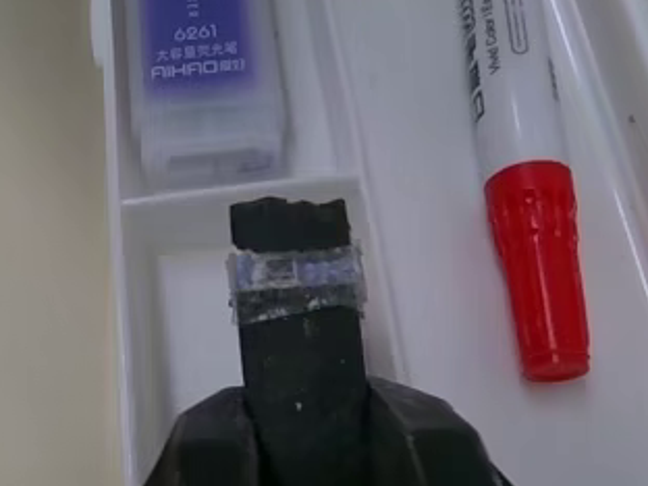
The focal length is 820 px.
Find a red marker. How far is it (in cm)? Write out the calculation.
Pixel: (516, 109)
Opposite edges: (473, 107), (555, 94)
Size in pixels = √((555 − 473)² + (107 − 94)²) = 83 px
Actual size ≈ 1.5 cm
Distance = focal length × actual size ÷ size in pixels = 820 × 1.5 ÷ 83 = 14.8 cm
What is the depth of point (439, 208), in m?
0.155
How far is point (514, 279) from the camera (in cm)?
13.9
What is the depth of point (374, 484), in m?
0.089
